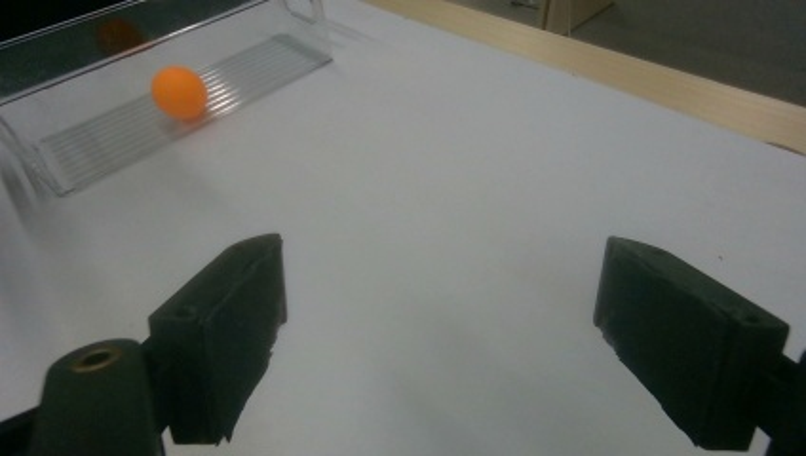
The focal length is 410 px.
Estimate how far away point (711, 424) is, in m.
0.07
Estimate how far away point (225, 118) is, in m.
0.34
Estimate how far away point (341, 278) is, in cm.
23.3
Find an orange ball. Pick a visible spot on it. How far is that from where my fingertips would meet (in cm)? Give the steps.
Where the fingertips would meet: pixel (435, 252), depth ≈ 11.2 cm
Orange ball: pixel (177, 84), depth ≈ 31.9 cm
Forward = object depth - fingertip depth = 31.9 - 11.2 = 20.7 cm
Right of the fingertips ≈ -18.3 cm
Down from the fingertips ≈ -11.8 cm
Straight-line distance = √(forward² + right² + down²) = √(20.7² + (-18.3)² + (-11.8)²) = 30.0 cm
